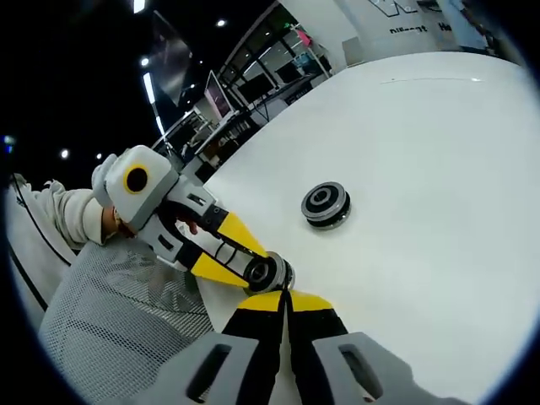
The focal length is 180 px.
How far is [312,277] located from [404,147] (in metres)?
0.161

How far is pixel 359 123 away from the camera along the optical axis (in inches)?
9.39

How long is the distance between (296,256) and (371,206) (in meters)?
0.076

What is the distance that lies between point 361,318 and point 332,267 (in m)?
0.045

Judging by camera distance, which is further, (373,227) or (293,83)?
(293,83)

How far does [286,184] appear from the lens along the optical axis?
0.794ft

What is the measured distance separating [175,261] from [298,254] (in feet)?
0.356

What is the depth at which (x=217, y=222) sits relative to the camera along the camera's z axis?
0.146 metres

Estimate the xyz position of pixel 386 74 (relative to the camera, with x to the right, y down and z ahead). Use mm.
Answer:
(327, -400, 351)

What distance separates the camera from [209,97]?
0.806 meters

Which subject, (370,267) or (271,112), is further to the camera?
(271,112)

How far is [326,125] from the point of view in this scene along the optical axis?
0.997 feet

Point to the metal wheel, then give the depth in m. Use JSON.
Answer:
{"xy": [268, 272], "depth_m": 0.128}

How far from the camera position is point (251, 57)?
320.6 cm

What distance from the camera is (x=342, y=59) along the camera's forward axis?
5.408 ft

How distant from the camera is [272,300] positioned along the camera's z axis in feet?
0.284

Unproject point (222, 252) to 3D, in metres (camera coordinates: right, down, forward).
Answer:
(-0.073, 0.060, 0.223)

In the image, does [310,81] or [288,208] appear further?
[310,81]
